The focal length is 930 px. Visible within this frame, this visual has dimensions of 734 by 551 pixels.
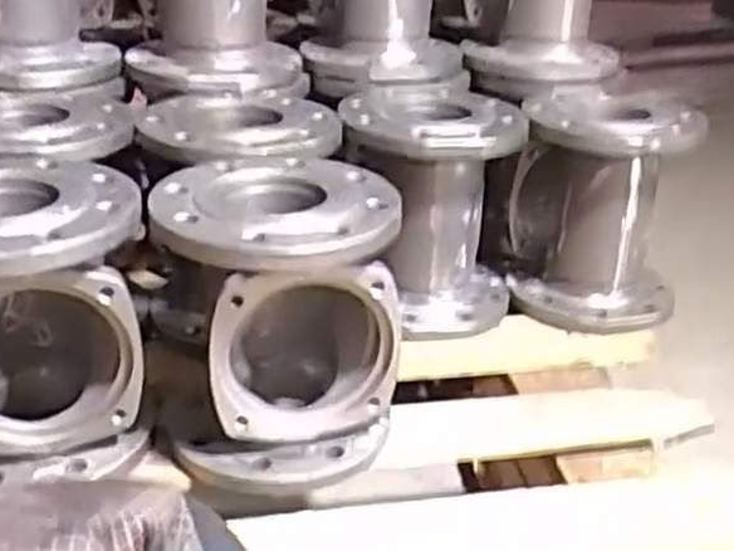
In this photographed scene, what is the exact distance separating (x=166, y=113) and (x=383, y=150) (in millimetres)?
216

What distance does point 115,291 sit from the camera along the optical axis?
70.9cm

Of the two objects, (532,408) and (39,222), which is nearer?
(39,222)

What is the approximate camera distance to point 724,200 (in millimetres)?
1862

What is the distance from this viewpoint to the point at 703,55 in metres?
2.13

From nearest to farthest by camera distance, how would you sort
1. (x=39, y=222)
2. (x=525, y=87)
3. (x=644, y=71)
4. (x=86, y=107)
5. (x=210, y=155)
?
(x=39, y=222), (x=210, y=155), (x=86, y=107), (x=525, y=87), (x=644, y=71)

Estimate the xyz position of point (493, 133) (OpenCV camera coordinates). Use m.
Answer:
(0.123, -0.138, 0.905)

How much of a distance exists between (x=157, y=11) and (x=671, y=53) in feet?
4.67

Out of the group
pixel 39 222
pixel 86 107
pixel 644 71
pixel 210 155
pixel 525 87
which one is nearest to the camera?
pixel 39 222

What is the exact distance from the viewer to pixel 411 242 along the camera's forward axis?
0.93 m

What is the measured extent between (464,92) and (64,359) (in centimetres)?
50.0

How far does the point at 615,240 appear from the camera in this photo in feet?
3.28

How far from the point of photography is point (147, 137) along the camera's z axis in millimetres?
853

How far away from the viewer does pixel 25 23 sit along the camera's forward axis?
3.163ft

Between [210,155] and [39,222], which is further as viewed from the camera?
[210,155]

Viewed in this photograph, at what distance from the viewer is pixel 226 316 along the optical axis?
0.70m

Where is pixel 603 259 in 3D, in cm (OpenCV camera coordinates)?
(25.9, -1.7, 100.9)

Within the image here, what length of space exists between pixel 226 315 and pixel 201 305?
0.921ft

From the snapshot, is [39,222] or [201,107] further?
[201,107]

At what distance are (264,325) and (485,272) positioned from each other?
275mm

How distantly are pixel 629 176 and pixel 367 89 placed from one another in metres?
0.30

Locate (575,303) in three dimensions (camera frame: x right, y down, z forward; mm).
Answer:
(224, 31, 998)

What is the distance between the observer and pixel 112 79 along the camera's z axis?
1.00m
